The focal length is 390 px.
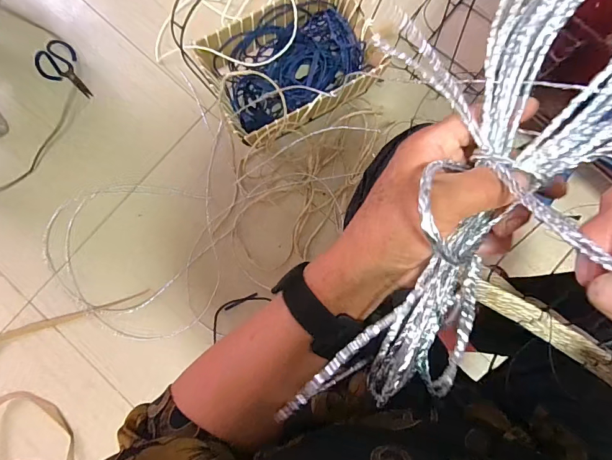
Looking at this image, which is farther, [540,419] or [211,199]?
[211,199]

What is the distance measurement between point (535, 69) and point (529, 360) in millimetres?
377

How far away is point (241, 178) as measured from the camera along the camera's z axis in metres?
0.880

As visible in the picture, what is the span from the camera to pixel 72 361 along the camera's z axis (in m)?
0.879

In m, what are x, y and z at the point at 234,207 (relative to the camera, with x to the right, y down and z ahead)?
(-0.162, -0.051, 0.887)

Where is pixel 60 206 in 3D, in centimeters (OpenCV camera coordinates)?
(-57.4, -5.6, 91.8)

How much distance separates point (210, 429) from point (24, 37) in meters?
1.097

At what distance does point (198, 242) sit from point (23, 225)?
0.414 metres

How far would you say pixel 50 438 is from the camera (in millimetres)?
881

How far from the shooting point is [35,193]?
3.005ft

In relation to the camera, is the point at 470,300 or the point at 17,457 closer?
the point at 470,300

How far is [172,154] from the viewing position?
36.26 inches

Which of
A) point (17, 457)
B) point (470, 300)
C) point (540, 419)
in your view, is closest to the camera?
point (470, 300)

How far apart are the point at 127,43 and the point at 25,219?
1.574 ft

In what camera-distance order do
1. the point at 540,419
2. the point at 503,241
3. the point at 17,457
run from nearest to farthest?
the point at 503,241, the point at 540,419, the point at 17,457

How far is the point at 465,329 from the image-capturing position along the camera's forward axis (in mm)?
285

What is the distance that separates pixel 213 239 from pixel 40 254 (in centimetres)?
40.3

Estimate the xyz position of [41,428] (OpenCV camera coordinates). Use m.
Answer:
(-0.596, 0.447, 0.883)

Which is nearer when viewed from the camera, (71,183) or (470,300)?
(470,300)

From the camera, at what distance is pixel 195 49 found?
789mm

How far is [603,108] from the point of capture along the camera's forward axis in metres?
0.222

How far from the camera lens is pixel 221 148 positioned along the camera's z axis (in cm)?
90.4

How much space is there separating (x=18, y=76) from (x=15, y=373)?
2.291 ft
